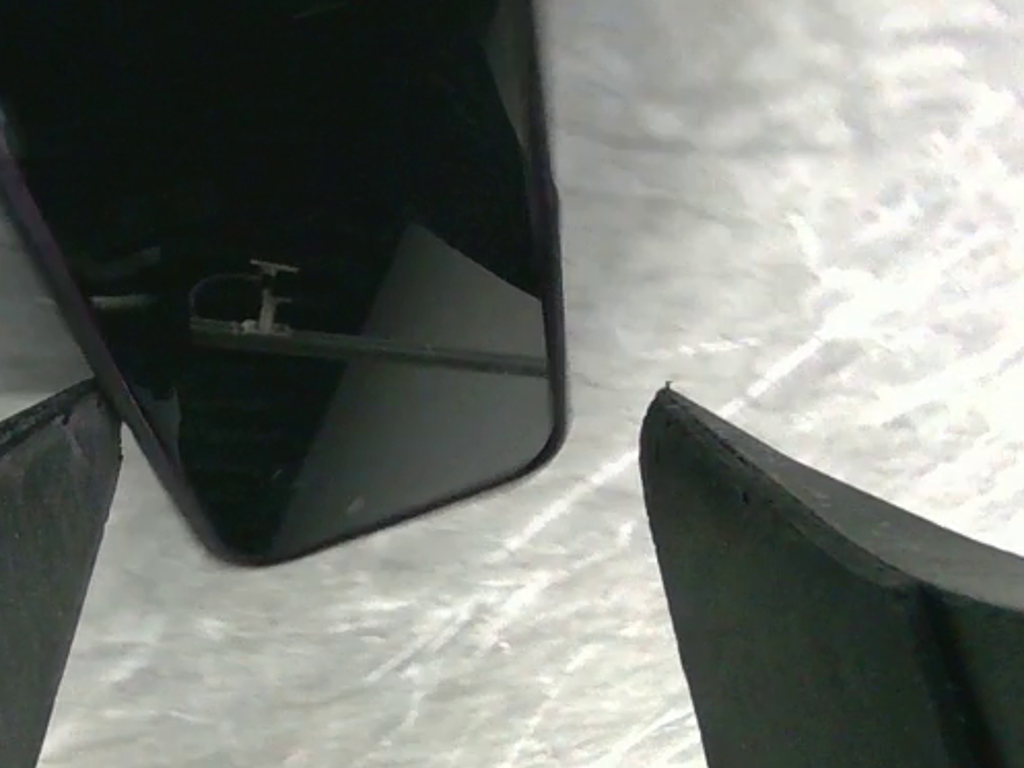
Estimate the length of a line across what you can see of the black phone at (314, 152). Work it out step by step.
Physical size ≈ 8.1 cm
Opposite edges: (2, 186), (545, 127)
Size in the image = √((545 - 2)² + (186 - 127)²) = 546 px
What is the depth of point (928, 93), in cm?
16.2
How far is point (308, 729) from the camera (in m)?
0.249
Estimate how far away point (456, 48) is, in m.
0.126
